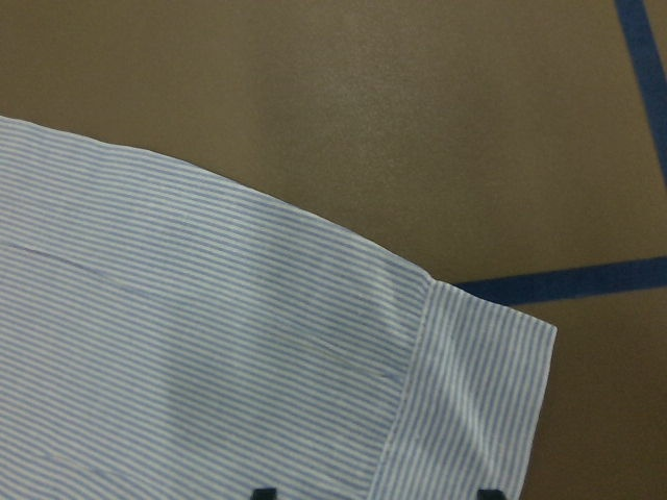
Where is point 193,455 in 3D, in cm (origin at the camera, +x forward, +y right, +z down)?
(16.4, -4.8, 7.1)

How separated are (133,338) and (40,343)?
0.125ft

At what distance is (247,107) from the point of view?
19.2 cm

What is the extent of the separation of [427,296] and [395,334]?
0.056ft

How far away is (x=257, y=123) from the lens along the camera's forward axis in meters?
0.19

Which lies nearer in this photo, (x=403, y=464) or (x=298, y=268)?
(x=403, y=464)

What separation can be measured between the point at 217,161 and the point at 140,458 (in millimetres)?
111

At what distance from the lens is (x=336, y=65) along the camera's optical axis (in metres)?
0.19

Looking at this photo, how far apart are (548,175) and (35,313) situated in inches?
7.78

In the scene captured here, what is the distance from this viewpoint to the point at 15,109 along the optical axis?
0.683 feet

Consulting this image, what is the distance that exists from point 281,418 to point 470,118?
0.415ft

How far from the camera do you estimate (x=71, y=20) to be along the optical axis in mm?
214

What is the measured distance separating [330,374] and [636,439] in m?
0.10

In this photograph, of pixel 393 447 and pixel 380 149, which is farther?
pixel 380 149

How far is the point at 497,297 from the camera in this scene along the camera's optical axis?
0.16 meters

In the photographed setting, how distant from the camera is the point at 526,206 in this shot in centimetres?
16.8

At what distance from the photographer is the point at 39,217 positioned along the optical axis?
0.638 feet

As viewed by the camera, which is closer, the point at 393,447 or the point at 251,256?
the point at 393,447

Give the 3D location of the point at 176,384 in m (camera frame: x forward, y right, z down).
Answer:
(0.172, -0.056, 0.049)

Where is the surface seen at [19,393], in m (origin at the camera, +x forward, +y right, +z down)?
(0.179, -0.118, 0.054)

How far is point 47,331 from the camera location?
0.600 ft
